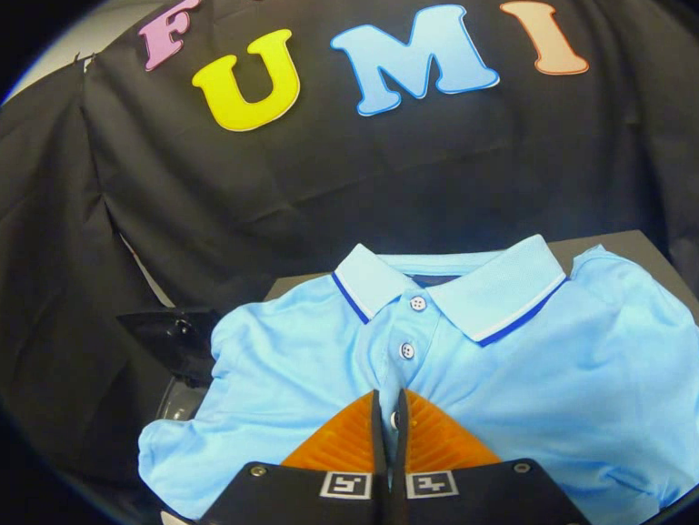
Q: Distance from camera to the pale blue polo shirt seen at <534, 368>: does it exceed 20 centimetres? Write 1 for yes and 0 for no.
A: 0
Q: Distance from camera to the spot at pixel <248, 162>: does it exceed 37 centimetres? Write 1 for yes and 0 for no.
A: 1
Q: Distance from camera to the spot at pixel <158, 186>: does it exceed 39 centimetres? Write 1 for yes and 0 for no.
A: 1
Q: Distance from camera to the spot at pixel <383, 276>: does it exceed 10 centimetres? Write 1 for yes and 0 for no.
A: 1
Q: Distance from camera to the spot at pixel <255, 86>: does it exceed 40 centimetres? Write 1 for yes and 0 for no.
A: 1
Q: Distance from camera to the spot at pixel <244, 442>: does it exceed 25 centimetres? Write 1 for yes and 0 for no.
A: 0
